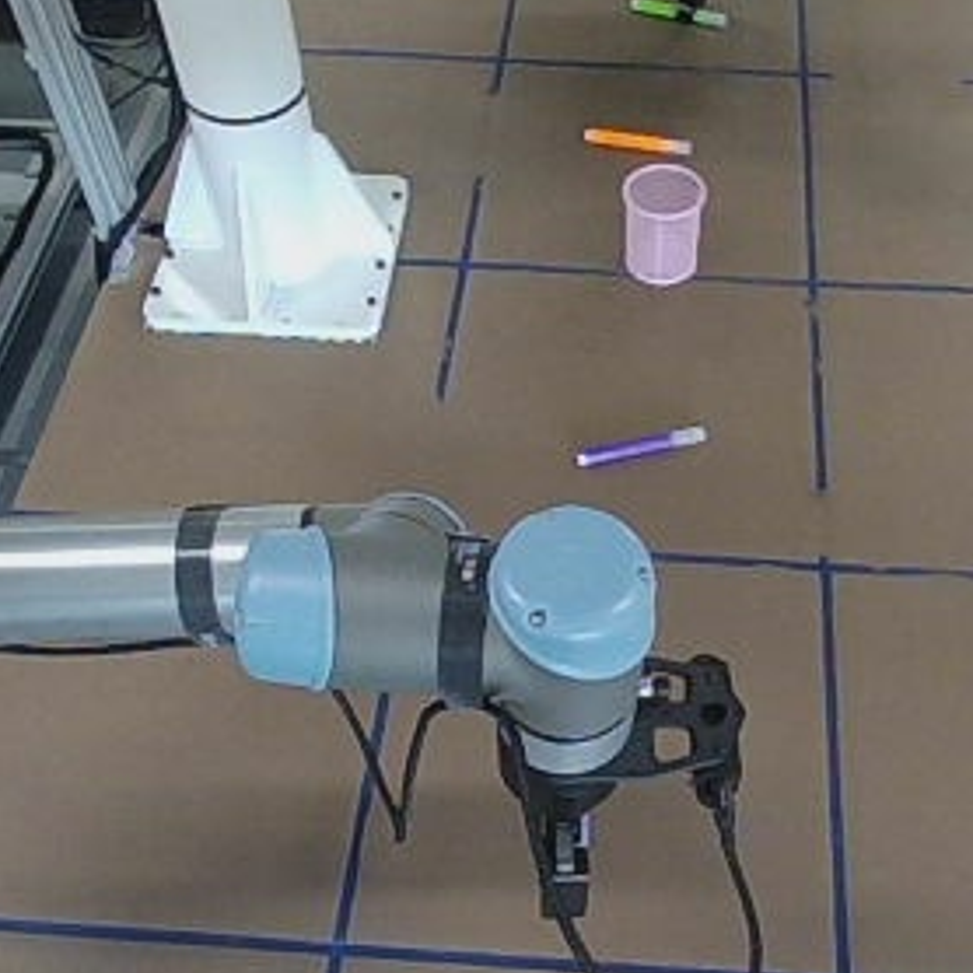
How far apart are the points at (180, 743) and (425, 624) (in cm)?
62.0
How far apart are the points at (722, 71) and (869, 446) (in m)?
0.660
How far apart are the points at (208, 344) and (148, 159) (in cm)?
20.3
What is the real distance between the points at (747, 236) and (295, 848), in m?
0.880
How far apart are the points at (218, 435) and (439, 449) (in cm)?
23.1
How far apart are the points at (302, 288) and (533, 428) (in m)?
0.326
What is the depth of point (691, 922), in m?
1.032
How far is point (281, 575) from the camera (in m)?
0.592
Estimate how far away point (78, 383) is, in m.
1.376
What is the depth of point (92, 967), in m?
1.014
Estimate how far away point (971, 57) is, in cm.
171.9
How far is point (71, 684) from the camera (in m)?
1.163
